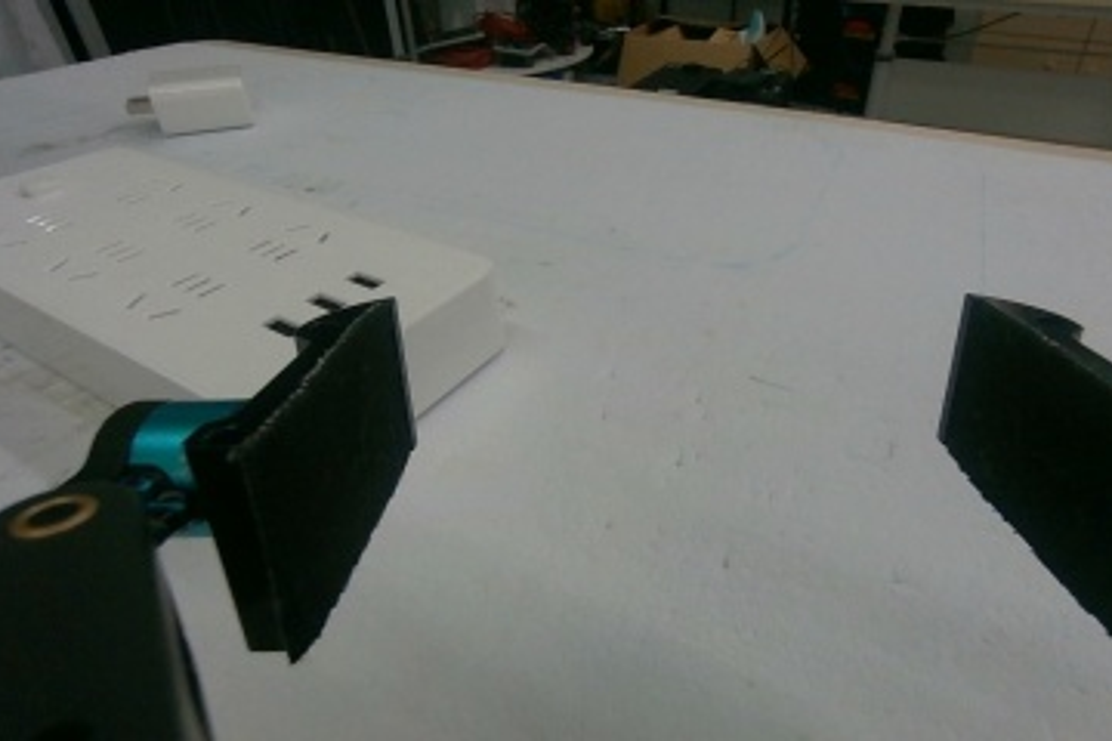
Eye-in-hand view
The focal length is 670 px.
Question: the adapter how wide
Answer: 1.3 inches

